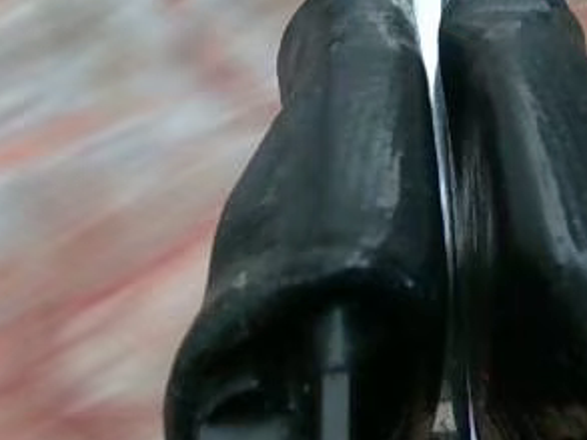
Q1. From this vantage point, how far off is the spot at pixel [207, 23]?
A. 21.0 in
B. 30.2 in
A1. A

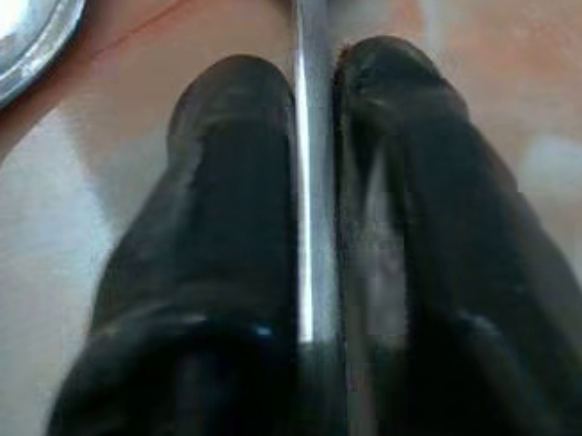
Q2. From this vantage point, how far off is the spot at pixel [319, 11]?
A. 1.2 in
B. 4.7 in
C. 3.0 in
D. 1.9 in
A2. B

